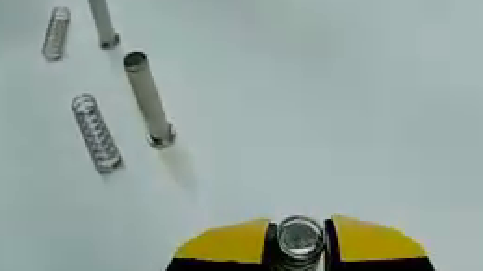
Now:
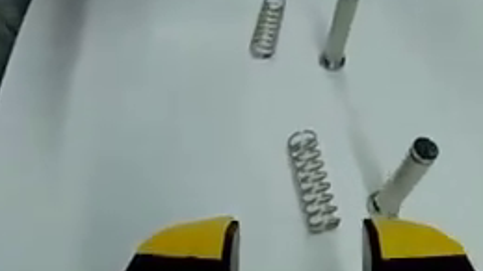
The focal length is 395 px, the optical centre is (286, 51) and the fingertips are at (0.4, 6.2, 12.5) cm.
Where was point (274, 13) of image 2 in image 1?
[60, 24]
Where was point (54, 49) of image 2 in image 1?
out of view
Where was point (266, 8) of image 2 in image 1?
[53, 22]
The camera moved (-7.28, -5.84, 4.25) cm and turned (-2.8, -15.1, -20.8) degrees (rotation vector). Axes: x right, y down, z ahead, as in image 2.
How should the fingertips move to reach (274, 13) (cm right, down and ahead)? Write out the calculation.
In image 1: (60, 24)
Lens distortion: too large to triangulate
Depth by eye ≈ 27.1 cm
Right of the camera = (x − centre x) × depth / focal length = (274 − 286) × 27.1 / 395 = -0.8 cm
Down from the camera = (y − centre y) × depth / focal length = (13 − 51) × 27.1 / 395 = -2.6 cm
From the fingertips = (right, down, depth) − fingertips = (-0.8, -2.6, 27.1) − (0.4, 6.2, 12.5) = (-1.2, -8.8, 14.6) cm
Between the fingers? no
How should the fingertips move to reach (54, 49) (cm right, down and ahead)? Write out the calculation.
In image 1: out of view, so can't triangulate
Depth by eye ≈ 23.3 cm
Right of the camera ≈ -15.6 cm
Down from the camera ≈ -0.1 cm
From the fingertips = (right, down, depth) − fingertips = (-15.6, -0.1, 23.3) − (0.4, 6.2, 12.5) = (-16.0, -6.3, 10.8) cm
Between the fingers? no
